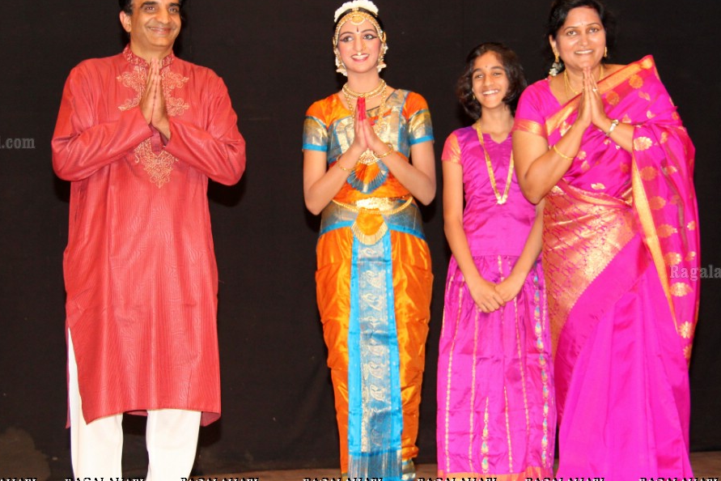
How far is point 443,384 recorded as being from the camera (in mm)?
3502

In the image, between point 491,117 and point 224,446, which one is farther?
point 224,446

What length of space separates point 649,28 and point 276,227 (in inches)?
92.1

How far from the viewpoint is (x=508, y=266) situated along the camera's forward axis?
350 cm

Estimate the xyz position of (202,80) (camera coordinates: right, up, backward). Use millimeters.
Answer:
(-559, 567, -3495)

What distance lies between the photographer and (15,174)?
4.78 m

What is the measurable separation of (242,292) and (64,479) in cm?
124

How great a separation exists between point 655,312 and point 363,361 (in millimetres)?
1074

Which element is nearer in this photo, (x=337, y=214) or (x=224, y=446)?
(x=337, y=214)

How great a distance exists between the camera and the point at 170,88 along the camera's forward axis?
343cm

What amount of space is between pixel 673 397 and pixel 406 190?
48.3 inches

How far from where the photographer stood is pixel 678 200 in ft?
10.8

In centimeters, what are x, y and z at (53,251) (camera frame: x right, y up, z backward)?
(-149, -5, -479)

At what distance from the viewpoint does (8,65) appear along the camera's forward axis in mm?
4787

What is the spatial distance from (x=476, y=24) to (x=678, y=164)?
2.12 m

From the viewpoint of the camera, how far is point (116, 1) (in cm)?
484

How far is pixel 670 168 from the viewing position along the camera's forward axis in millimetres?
3282

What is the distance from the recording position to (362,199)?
12.1 ft

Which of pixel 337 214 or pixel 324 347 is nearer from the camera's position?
pixel 337 214

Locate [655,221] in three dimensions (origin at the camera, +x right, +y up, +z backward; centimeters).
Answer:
(99, 6, -326)

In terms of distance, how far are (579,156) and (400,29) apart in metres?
1.97
